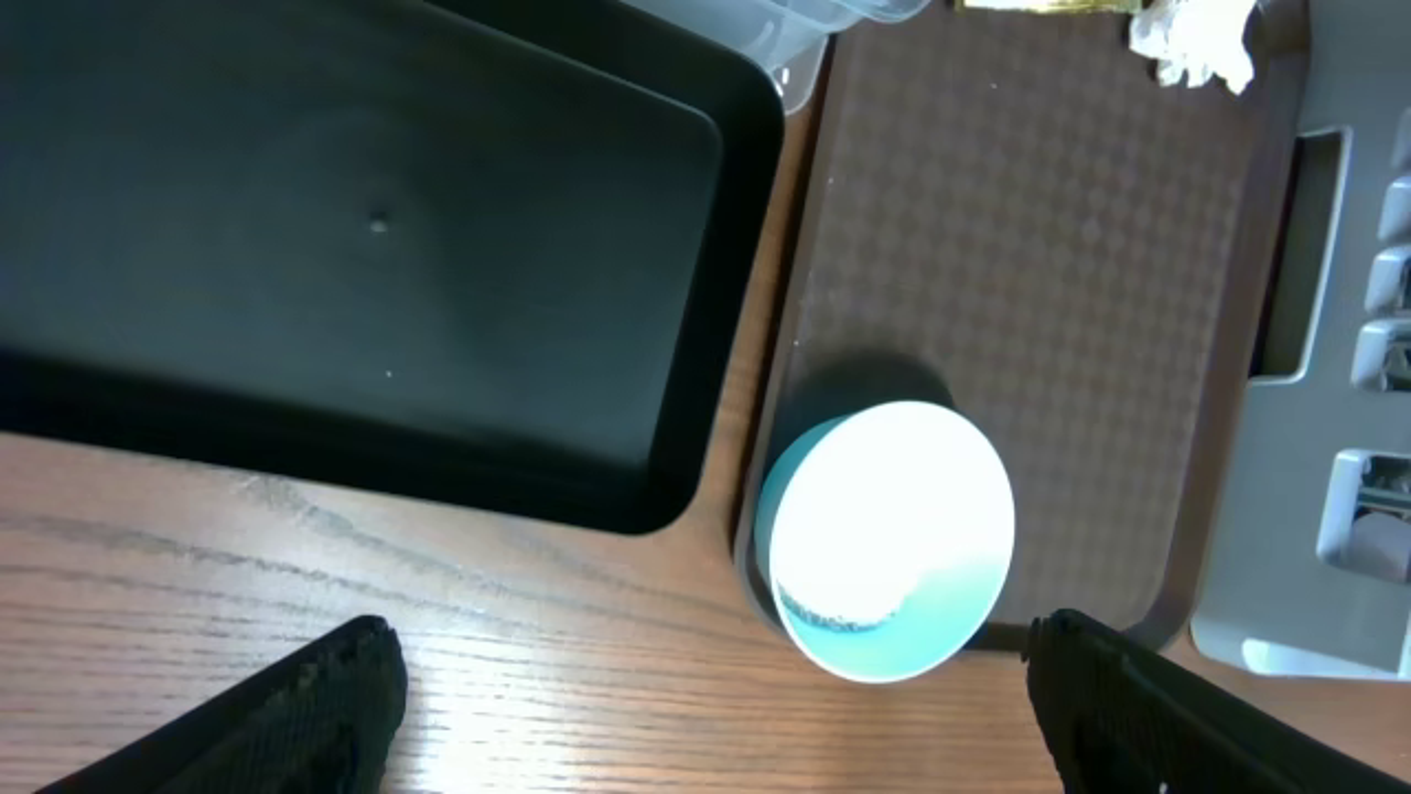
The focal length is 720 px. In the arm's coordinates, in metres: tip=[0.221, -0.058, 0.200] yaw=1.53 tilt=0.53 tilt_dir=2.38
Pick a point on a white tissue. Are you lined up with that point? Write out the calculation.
White tissue: at (1187, 31)
Where the gripper would land: (521, 449)
Offset right in the picture ≈ 0.321 m
Offset up in the picture ≈ 0.203 m
Picture right, in the arm's axes = (cos(yaw), sin(yaw)) = (cos(1.53), sin(1.53)) = (0.041, 0.999)
Picture up, in the arm's axes = (-sin(yaw), cos(yaw)) = (-0.999, 0.041)
Move = offset right × picture right + offset up × picture up = 0.321 × (0.041, 0.999) + 0.203 × (-0.999, 0.041) = (-0.190, 0.329) m
Target = tip + move = (0.221, -0.058) + (-0.190, 0.329) = (0.031, 0.271) m
Length of the move = √((-0.190)² + 0.329²) = 0.380 m
Lined up (within 0.02 m)? 0.380 ≥ 0.02, so no
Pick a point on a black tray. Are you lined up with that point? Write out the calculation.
Black tray: at (384, 212)
Where the gripper would land: (521, 449)
Offset right in the picture ≈ -0.050 m
Offset up in the picture ≈ 0.090 m
Picture right, in the arm's axes = (cos(yaw), sin(yaw)) = (cos(1.53), sin(1.53)) = (0.041, 0.999)
Picture up, in the arm's axes = (-sin(yaw), cos(yaw)) = (-0.999, 0.041)
Move = offset right × picture right + offset up × picture up = -0.050 × (0.041, 0.999) + 0.090 × (-0.999, 0.041) = (-0.092, -0.046) m
Target = tip + move = (0.221, -0.058) + (-0.092, -0.046) = (0.129, -0.104) m
Length of the move = √((-0.092)² + (-0.046)²) = 0.103 m
Lined up (within 0.02 m)? 0.103 ≥ 0.02, so no
